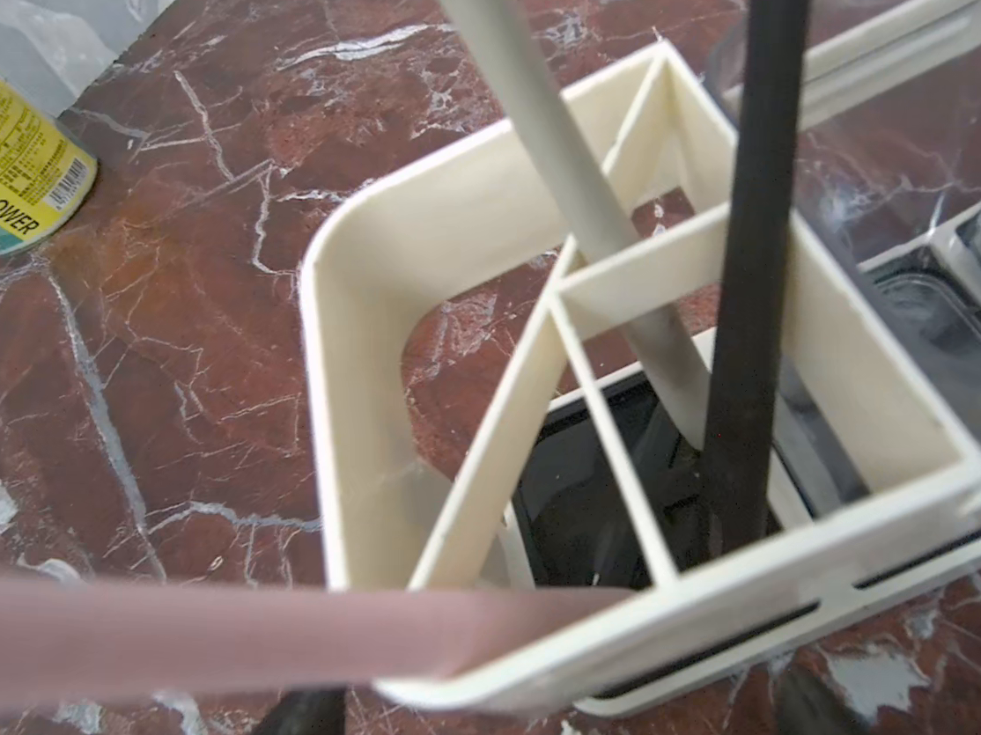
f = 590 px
Q1. does the gripper need to shift left to line up with the black toothbrush at (752, 311)
A1. no

Q2. vertical offset of the black toothbrush at (752, 311) from the tool axis in the end effector's frame?
A2. 5.5 cm up

Q3. how far forward along the gripper's pointing direction is the black toothbrush at (752, 311) relative to the finger tips
A3. 1.5 cm

